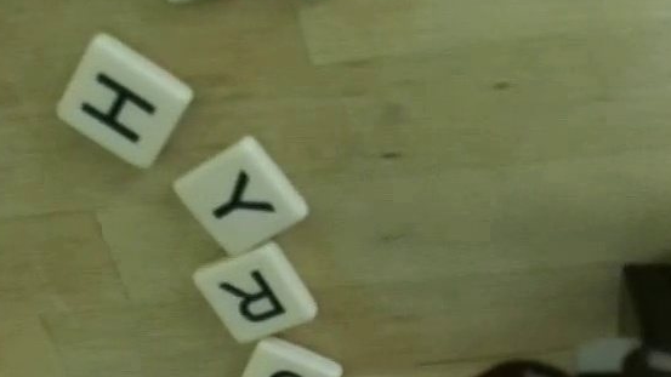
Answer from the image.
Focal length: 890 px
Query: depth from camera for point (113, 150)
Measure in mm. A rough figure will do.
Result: 175
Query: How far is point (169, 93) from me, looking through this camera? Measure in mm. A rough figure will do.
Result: 167
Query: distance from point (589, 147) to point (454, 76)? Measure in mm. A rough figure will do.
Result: 28
